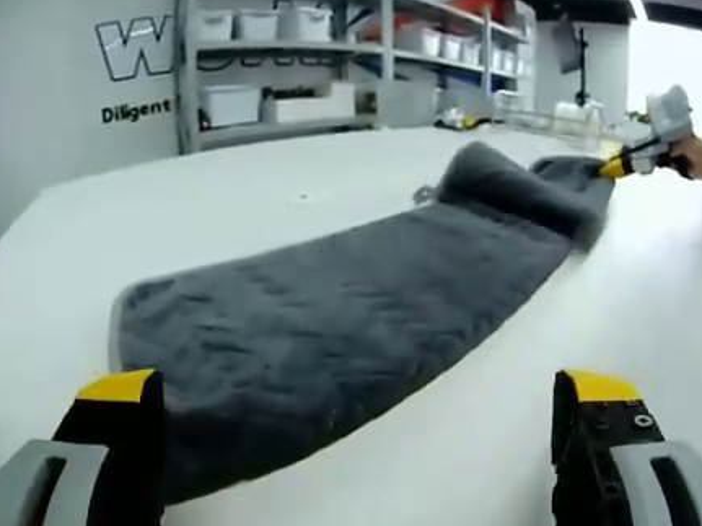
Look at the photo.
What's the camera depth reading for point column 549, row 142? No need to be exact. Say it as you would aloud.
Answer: One hundred six centimetres
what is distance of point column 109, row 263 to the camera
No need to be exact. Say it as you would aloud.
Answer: Twenty-nine centimetres
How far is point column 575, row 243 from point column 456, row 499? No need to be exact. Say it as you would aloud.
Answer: Thirty centimetres
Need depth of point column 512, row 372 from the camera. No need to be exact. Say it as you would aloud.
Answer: Seventeen centimetres
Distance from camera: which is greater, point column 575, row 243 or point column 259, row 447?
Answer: Point column 575, row 243
